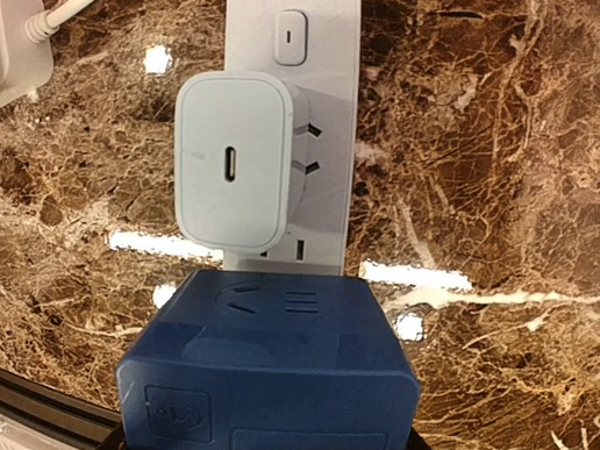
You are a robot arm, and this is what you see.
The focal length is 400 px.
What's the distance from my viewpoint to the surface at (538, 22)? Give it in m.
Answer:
0.127 m
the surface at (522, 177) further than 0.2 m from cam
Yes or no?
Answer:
no
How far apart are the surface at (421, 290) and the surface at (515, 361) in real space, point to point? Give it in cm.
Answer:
6.7 cm
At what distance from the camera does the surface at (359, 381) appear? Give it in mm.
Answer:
68 mm
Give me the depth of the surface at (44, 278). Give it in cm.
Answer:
19.1 cm
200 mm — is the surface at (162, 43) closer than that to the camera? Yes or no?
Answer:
yes
